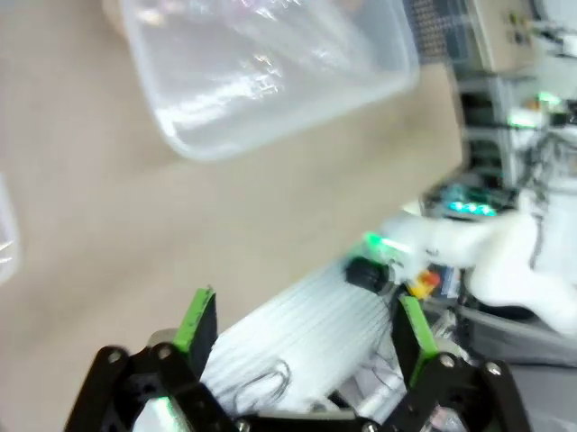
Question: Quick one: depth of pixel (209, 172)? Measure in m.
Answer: 0.453 m

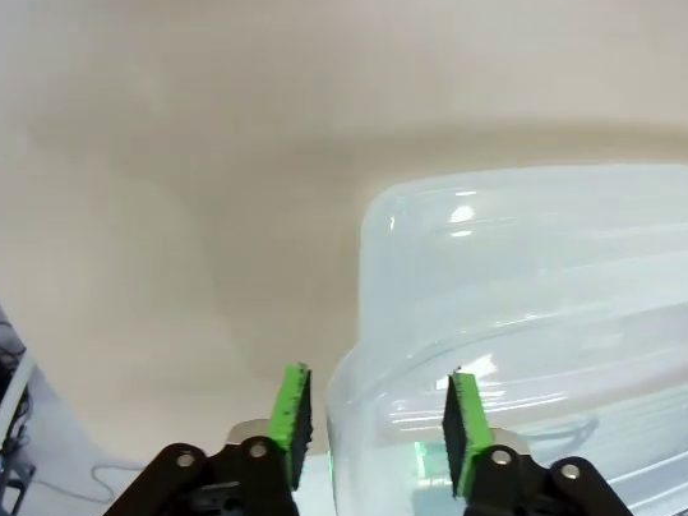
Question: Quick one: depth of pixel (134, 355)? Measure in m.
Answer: 0.223 m

